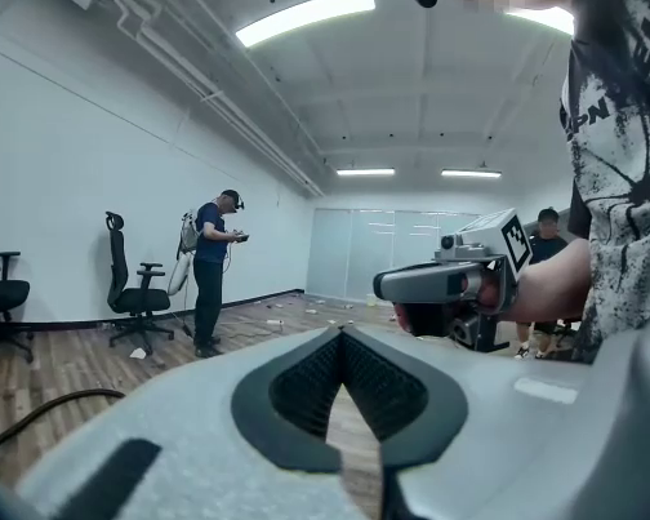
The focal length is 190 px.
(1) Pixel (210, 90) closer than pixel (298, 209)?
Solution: Yep.
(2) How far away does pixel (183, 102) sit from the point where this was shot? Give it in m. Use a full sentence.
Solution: The camera depth at pixel (183, 102) is 1.67 m.
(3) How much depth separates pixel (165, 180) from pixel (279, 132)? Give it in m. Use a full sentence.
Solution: Pixel (279, 132) sits deeper in the scene than pixel (165, 180), by 1.26 m.
